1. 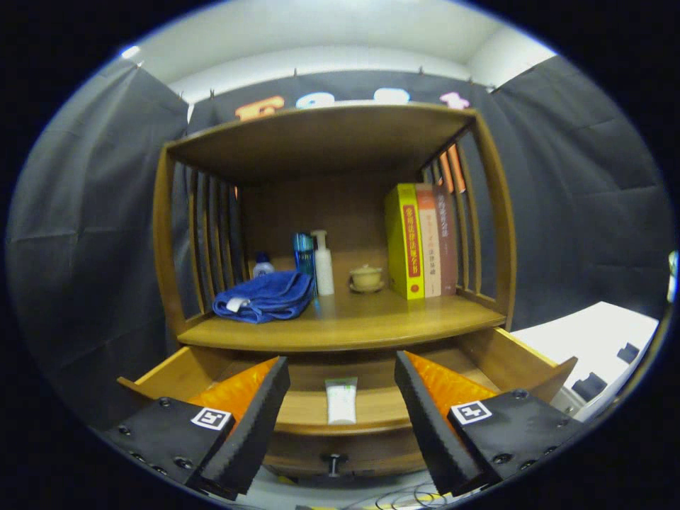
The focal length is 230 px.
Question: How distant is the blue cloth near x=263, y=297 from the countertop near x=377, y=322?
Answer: Approximately 21.3 cm.

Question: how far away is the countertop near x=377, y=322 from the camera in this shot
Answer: Approximately 36.0 cm.

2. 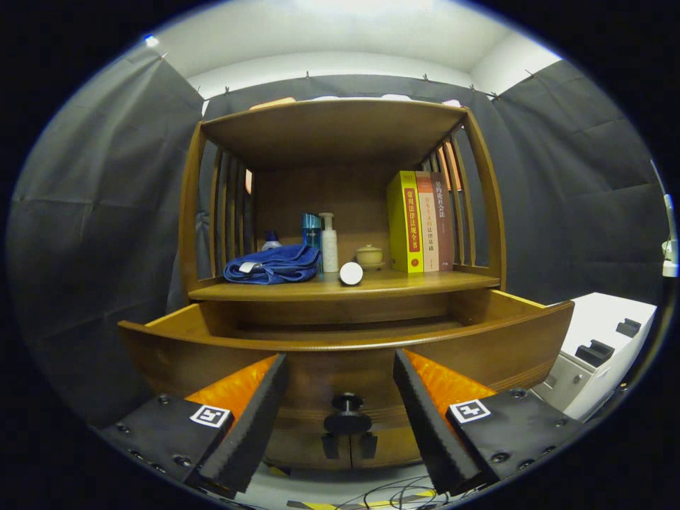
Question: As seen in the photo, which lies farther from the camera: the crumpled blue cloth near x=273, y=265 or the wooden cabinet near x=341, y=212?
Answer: The wooden cabinet.

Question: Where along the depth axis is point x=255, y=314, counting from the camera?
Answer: Approximately 51.8 cm.

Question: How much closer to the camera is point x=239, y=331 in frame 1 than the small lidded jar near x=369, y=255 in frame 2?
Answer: 26.2 cm.

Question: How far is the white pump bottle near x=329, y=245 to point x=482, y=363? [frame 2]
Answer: Approximately 51.3 cm.

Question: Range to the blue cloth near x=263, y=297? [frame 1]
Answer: Approximately 41.2 cm.

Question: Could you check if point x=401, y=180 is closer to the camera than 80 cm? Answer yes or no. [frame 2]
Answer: Yes.

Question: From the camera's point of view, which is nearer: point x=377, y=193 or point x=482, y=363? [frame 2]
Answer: Point x=482, y=363.

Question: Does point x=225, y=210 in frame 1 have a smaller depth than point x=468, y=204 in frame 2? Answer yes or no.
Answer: No.

